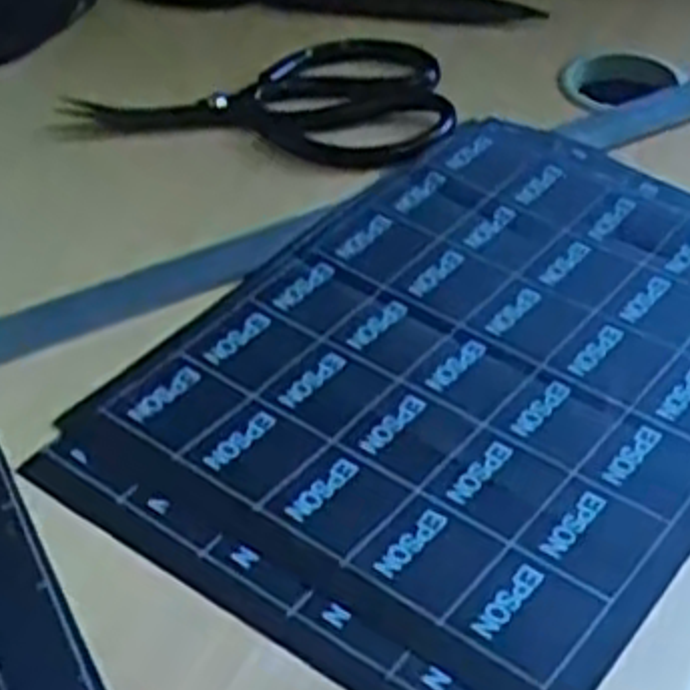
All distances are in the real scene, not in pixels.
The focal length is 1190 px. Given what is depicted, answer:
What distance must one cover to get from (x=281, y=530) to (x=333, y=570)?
2.6cm

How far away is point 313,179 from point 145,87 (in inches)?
5.27

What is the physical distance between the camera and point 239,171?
0.587m

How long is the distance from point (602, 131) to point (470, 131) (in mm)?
66

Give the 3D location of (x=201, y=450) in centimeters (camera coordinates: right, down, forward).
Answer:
(-5.2, 3.8, 44.2)

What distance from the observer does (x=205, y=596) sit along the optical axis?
0.396 meters

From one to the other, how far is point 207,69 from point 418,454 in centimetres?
30.6

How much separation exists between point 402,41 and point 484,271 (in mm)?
196

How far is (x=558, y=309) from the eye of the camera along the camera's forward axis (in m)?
0.485

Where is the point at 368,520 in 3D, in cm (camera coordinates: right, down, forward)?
(0.8, 6.1, 41.3)

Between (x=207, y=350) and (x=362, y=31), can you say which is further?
(x=362, y=31)

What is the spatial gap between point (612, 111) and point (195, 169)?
211mm

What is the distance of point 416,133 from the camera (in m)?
0.586

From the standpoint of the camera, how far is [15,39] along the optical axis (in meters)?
0.682

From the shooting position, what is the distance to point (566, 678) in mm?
360

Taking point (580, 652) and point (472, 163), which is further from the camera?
point (472, 163)

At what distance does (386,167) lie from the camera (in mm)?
566

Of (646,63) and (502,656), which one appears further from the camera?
(646,63)

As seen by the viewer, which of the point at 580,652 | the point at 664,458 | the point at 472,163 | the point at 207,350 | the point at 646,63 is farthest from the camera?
the point at 646,63

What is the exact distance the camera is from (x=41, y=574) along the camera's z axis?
40.7 centimetres

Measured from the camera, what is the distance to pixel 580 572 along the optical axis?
39.0 cm

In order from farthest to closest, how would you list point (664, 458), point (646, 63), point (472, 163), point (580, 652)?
point (646, 63) > point (472, 163) > point (664, 458) > point (580, 652)

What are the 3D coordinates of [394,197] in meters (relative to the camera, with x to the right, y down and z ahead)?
(0.023, -0.067, 0.546)
